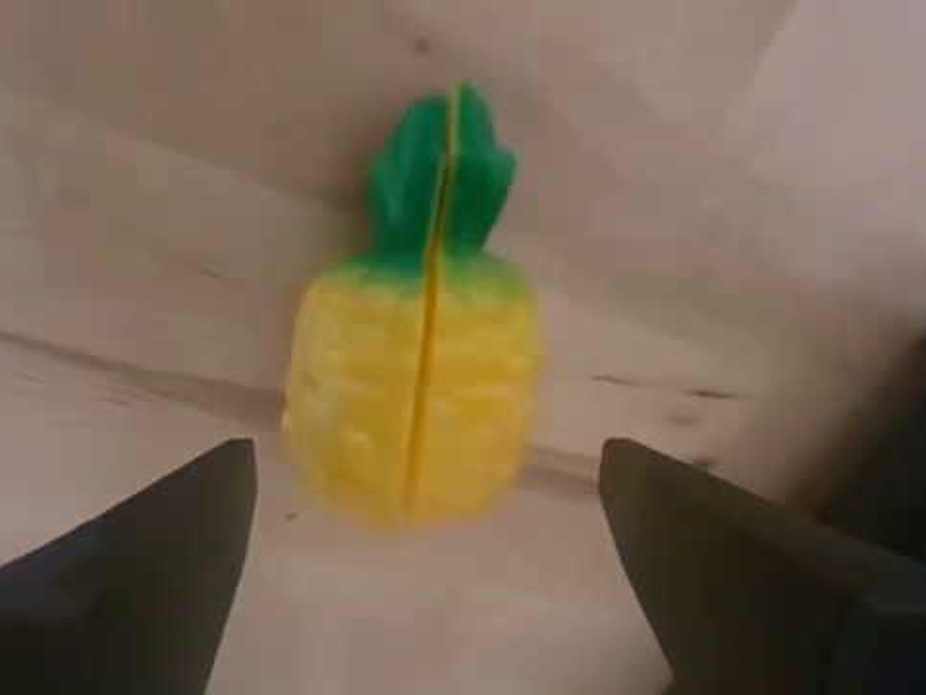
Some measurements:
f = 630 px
Question: Looking at the picture, what's the actual width of the small yellow pineapple toy at <415, 334>?
Answer: 4.1 cm.

Question: Need to know how long the small yellow pineapple toy at <415, 334> is before moving on.
Answer: 7.9 cm.

